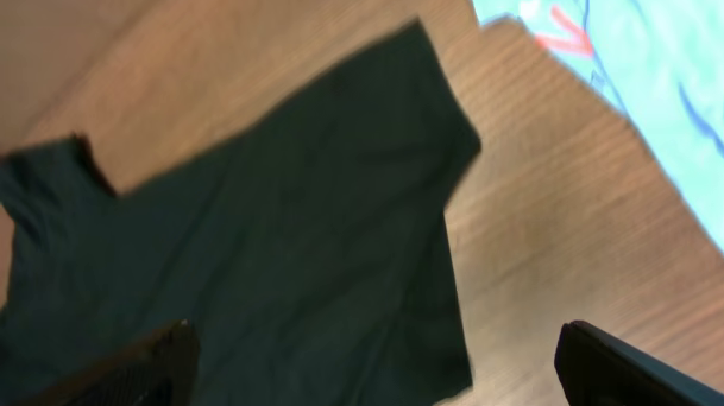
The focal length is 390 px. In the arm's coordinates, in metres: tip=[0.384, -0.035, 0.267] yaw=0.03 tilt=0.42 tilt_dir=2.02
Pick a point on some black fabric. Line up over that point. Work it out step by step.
Black fabric: pixel (276, 243)
Spot straight below the gripper: (430, 221)
Offset right in the picture ~ -0.158 m
Offset up in the picture ~ -0.027 m
Picture right, in the arm's axes = (cos(yaw), sin(yaw)) = (cos(0.03), sin(0.03)) = (1.000, 0.030)
Picture up, in the arm's axes = (-sin(yaw), cos(yaw)) = (-0.030, 1.000)
Move = offset right * picture right + offset up * picture up = -0.158 * (1.000, 0.030) + (-0.027) * (-0.030, 1.000) = (-0.157, -0.032) m
Goal = tip + move = (0.384, -0.035) + (-0.157, -0.032) = (0.227, -0.067) m
Length of the move = sqrt((-0.157)**2 + (-0.032)**2) = 0.160 m
Lined up already (within 0.02 m)? 0.160 >= 0.02, so no
